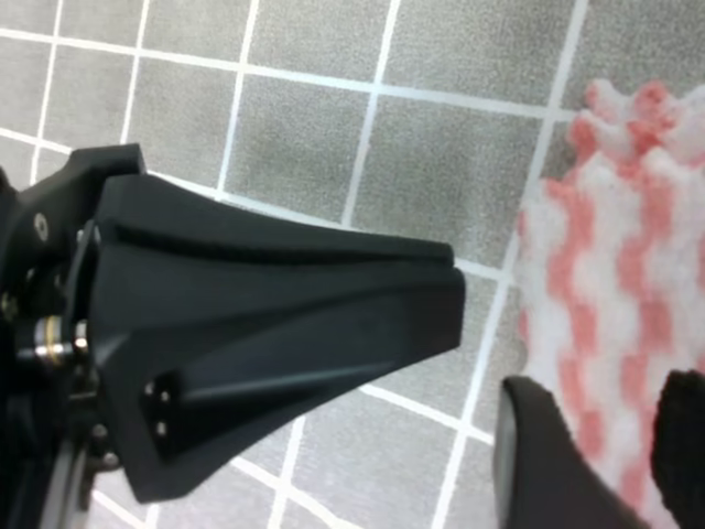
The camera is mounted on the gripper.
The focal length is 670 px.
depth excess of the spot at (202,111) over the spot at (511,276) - 2 in
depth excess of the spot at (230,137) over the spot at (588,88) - 2 in
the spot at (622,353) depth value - 6 in
